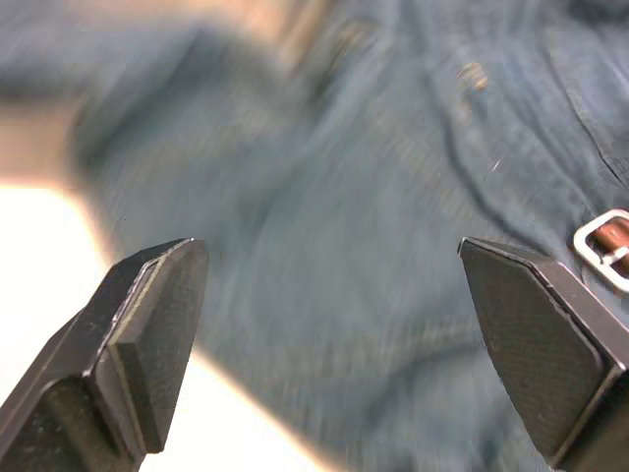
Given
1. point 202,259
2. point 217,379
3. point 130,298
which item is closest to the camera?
point 130,298

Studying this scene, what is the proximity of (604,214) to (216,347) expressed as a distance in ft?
0.711

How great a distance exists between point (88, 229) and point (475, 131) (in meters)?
0.204

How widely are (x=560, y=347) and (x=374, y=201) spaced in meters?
0.135

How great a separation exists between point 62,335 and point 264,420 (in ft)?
0.387

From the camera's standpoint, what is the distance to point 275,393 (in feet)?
0.544

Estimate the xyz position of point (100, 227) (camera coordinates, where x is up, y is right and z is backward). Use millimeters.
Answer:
(3, -96, -173)

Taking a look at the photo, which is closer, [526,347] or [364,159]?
[526,347]

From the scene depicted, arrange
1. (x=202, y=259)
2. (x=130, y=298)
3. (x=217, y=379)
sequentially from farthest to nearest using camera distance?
1. (x=217, y=379)
2. (x=202, y=259)
3. (x=130, y=298)

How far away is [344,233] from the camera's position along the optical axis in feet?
0.621

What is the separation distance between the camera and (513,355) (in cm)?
8.0

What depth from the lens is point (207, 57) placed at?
0.203 metres

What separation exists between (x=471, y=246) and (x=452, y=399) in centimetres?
10.9

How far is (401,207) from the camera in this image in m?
0.196

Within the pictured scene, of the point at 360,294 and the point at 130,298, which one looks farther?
the point at 360,294

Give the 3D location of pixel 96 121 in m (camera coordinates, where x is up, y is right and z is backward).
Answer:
(0.055, -0.105, -0.184)

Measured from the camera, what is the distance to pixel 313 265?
183 millimetres

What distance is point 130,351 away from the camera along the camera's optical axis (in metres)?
0.061

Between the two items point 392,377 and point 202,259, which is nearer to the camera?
point 202,259

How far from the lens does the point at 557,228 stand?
0.207 metres

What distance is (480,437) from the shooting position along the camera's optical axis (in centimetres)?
17.4

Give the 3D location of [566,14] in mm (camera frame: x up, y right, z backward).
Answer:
(149, 170, -257)

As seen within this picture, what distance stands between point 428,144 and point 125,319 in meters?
0.184
